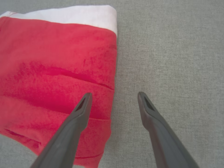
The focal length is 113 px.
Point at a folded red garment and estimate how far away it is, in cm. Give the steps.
Pixel: (44, 70)
Edge pixels: (32, 151), (50, 19)
Apparent span = √((50 − 32)² + (151 − 19)²) = 133 px
True span ≈ 16.0 cm
Depth = focal length × true span / apparent span = 113 × 16.0 / 133 = 13.6 cm
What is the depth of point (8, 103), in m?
0.121
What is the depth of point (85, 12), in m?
0.131
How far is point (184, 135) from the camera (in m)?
0.127
